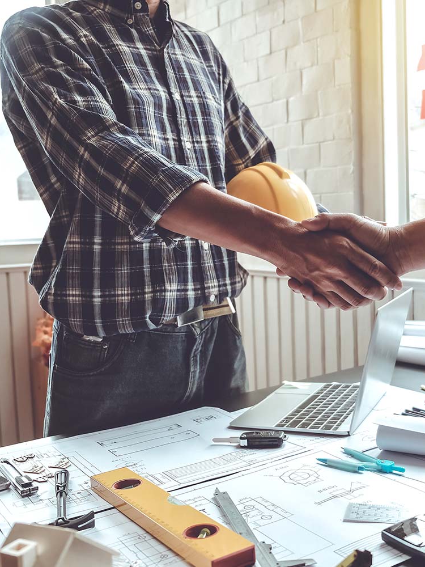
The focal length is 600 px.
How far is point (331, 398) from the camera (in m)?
1.133
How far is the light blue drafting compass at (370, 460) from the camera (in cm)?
85.8
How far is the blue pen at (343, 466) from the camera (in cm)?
85.9
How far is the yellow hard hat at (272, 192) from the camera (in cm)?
139.0
